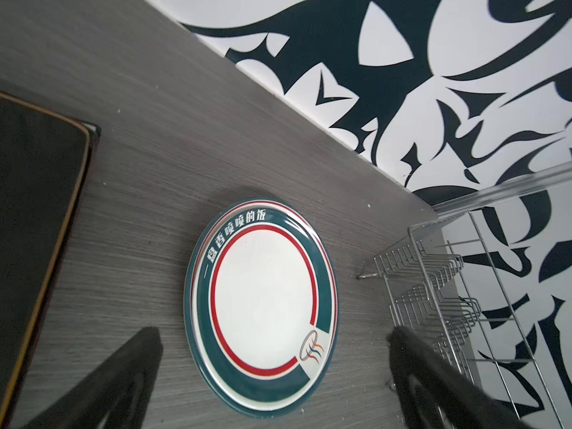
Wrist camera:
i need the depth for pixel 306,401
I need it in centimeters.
Along the camera's viewing axis, pixel 306,401 is 27.9 cm out.
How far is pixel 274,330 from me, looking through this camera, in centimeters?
The z-distance from the camera to pixel 274,330 is 26.3 cm.
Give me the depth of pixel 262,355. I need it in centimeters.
Pixel 262,355 sits 24.5 cm from the camera.
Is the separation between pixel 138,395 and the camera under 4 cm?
no
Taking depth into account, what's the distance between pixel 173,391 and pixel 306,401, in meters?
The actual distance between pixel 173,391 and pixel 306,401 is close to 0.155 m.
